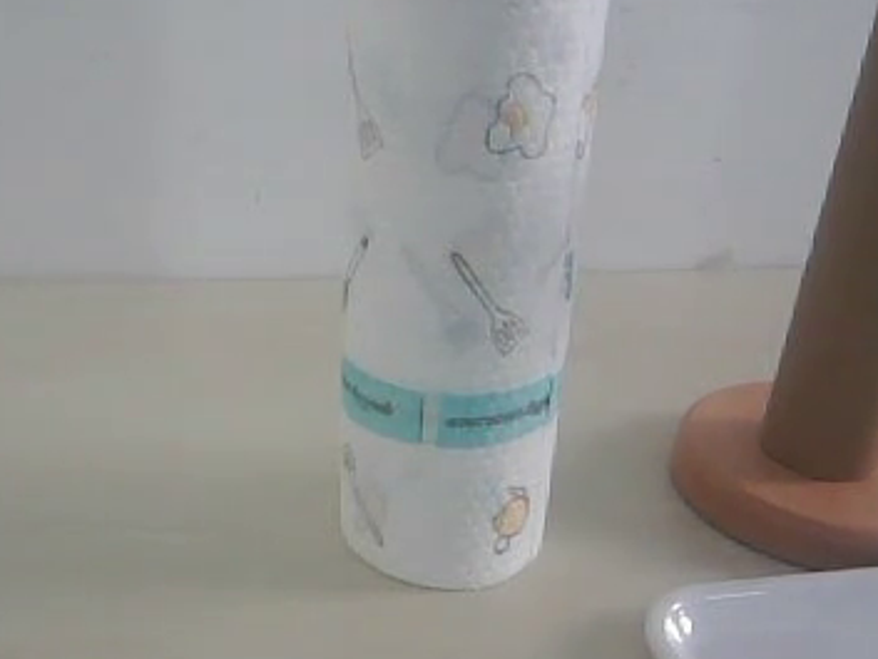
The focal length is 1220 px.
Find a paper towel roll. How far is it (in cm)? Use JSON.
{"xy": [471, 53], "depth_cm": 34.6}
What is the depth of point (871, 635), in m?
0.433
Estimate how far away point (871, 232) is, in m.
0.432
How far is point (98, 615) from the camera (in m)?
0.420
